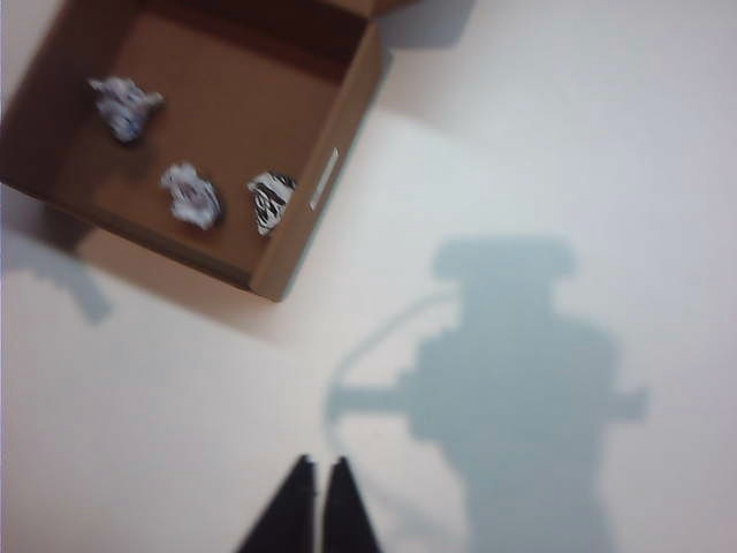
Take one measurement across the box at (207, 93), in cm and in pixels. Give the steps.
Real size ≈ 21.1 cm
Opposite edges: (53, 26), (346, 154)
Apparent size = √((346 - 53)² + (154 - 26)²) = 320 px
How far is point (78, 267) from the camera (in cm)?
39.1
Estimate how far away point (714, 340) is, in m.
0.347
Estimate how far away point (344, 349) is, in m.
0.366
